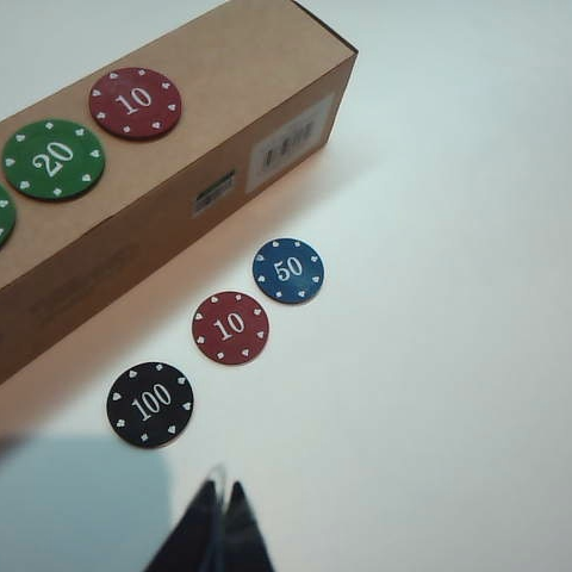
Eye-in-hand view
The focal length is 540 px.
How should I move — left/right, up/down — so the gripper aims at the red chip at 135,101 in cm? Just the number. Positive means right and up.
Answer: -5.2, 3.6
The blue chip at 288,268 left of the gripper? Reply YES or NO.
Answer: NO
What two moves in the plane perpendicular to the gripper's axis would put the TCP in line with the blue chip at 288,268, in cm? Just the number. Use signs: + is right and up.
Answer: 1.6, -5.2
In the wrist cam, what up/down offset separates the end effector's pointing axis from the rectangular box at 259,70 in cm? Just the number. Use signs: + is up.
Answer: 4.5
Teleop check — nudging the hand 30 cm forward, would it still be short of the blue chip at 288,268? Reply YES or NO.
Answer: NO
